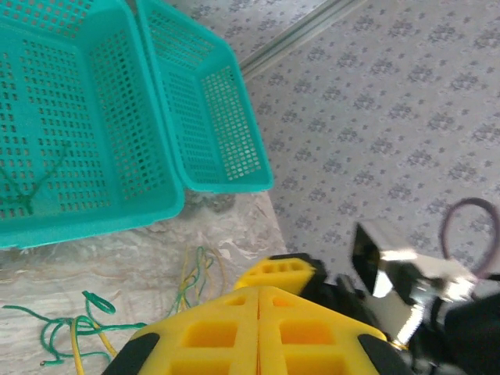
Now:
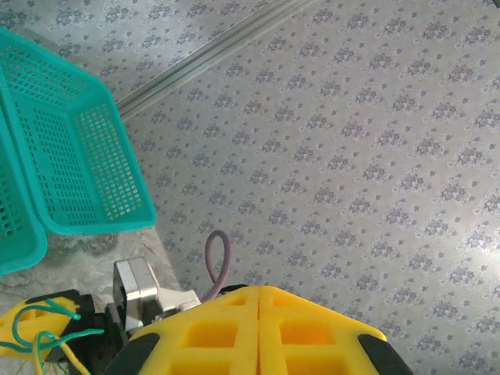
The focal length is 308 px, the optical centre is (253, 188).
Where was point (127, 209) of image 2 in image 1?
[246, 171]
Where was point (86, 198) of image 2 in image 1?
[210, 158]
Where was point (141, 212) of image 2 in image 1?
[258, 175]
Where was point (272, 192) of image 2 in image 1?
[395, 164]
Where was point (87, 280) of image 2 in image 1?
[209, 234]
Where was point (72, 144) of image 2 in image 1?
[199, 106]
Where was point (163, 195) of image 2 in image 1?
[276, 160]
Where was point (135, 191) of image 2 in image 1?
[254, 153]
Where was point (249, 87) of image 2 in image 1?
[379, 42]
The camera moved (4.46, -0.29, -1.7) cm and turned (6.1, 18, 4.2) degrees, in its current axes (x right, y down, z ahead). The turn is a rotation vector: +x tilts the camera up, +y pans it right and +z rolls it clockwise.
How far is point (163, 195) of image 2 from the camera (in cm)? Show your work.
Match in image 1: (276, 160)
Lens distortion: small
Without the rotation = (276, 160) rotated by (-6.1, -18, -4.2) degrees = (177, 195)
Parallax in x = 177 - 163 = 14 px
Pixels from centre = 177 - 253 = -76 px
Depth = (focal length * move right - pixels from centre * move ahead) / parallax = (308 * 4.46 - (-76) * (-1.7)) / 14 = (1373.68 - 129.2) / 14 = 1244.48 / 14 = 88.9 cm
